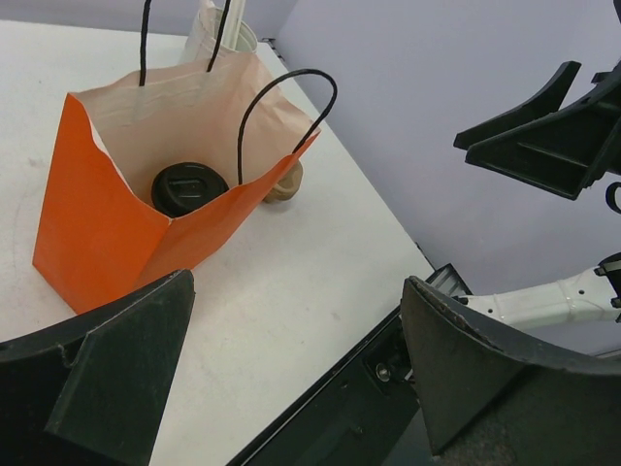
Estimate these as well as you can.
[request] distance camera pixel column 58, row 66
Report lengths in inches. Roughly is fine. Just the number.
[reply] 23
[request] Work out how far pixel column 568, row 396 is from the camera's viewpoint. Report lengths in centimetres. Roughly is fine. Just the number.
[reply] 5
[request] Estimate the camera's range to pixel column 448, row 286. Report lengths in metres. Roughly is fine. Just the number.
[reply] 0.87
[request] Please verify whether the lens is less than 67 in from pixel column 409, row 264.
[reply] Yes.
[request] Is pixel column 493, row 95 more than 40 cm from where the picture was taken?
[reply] Yes.
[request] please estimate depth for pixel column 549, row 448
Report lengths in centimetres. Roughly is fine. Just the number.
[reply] 6
